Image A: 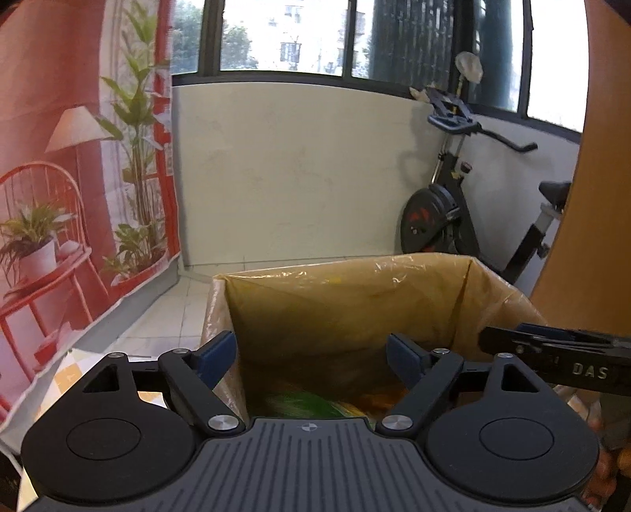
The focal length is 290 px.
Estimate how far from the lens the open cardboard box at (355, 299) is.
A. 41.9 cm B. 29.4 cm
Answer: B
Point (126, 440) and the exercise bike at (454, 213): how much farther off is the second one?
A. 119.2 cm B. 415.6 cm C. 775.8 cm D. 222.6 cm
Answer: A
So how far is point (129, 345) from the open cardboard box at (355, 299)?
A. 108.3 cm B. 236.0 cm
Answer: A
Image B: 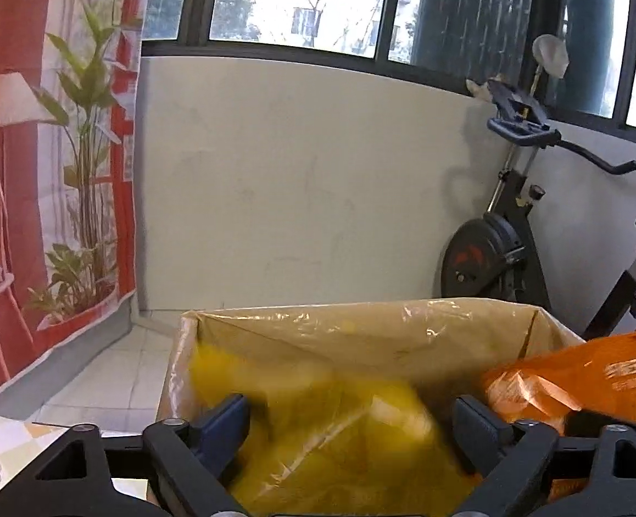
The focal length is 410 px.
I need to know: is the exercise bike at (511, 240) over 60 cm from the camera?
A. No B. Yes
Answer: B
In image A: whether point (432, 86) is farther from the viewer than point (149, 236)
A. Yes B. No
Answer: A
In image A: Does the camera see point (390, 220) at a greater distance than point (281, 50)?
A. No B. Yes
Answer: B
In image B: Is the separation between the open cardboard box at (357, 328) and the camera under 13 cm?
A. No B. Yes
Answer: A
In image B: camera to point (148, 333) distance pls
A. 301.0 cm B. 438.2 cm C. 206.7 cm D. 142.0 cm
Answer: D
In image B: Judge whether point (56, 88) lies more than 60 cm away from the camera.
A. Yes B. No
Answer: A
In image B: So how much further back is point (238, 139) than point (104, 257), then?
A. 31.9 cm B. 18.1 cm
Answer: A
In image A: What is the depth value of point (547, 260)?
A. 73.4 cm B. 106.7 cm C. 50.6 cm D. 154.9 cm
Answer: C
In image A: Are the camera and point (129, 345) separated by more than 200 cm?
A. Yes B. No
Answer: B
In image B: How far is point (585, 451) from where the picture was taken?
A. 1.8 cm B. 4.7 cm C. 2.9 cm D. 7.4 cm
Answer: D
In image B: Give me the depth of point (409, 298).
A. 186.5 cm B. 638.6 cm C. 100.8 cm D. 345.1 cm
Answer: A
